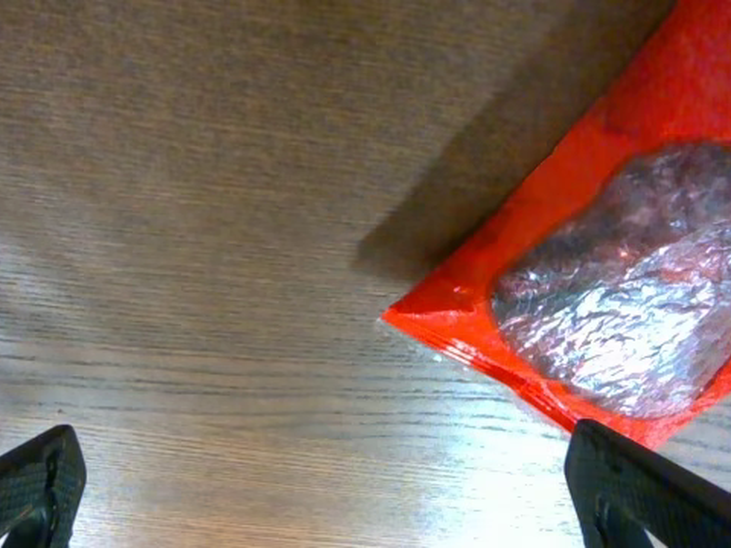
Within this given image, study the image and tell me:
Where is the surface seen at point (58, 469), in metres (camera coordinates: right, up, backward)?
(-0.054, -0.035, -0.083)

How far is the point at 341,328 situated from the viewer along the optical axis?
0.177m

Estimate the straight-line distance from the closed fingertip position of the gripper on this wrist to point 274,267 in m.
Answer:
0.083

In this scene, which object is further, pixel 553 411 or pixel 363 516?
pixel 363 516

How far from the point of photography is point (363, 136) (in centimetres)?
15.0

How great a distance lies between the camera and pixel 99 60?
136mm

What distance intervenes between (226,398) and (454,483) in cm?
10.4

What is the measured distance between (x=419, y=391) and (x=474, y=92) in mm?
109

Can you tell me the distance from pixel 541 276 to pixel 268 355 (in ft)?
0.323

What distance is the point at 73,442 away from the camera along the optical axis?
0.089 meters

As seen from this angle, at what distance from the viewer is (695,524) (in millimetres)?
67

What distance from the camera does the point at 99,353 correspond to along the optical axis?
6.92 inches

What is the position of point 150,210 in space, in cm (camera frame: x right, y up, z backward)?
(-7.0, 2.0, -15.5)

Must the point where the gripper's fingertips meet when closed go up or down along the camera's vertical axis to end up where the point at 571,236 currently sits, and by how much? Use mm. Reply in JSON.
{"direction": "up", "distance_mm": 44}

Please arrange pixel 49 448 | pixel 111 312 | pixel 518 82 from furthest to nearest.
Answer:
pixel 111 312 > pixel 518 82 > pixel 49 448

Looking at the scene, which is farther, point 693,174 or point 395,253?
point 395,253

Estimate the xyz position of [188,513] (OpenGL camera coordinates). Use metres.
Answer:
(-0.079, -0.107, -0.213)

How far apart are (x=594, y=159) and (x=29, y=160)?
0.167 metres

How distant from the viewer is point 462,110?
0.149 m

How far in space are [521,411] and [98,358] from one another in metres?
0.163

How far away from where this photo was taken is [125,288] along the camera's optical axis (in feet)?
0.543

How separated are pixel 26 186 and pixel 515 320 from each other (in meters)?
0.155

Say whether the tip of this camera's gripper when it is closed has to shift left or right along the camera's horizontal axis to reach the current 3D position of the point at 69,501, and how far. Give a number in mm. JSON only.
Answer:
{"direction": "left", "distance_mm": 46}

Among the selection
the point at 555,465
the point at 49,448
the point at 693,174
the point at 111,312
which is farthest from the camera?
the point at 555,465

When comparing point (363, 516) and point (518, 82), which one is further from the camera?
point (363, 516)

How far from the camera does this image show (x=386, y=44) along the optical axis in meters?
0.140

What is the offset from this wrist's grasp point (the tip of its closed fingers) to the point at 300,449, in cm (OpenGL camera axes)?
(-1.9, -3.8, -10.6)
